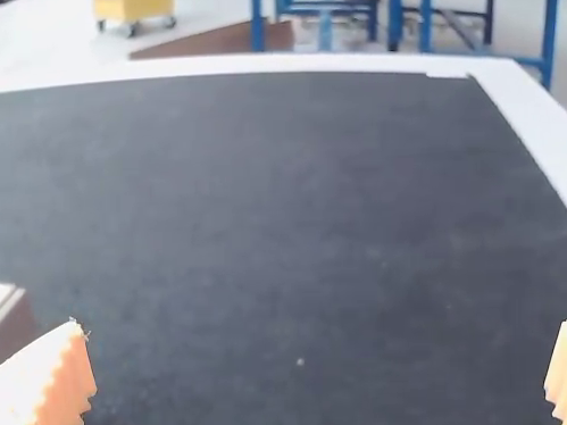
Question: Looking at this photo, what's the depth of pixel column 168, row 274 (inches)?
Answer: approx. 18.6 in

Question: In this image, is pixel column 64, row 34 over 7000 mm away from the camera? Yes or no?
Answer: no

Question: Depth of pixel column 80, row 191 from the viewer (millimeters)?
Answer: approx. 610 mm

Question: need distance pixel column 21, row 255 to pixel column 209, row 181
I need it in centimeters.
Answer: approx. 20.6 cm

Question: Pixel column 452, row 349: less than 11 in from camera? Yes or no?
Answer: no

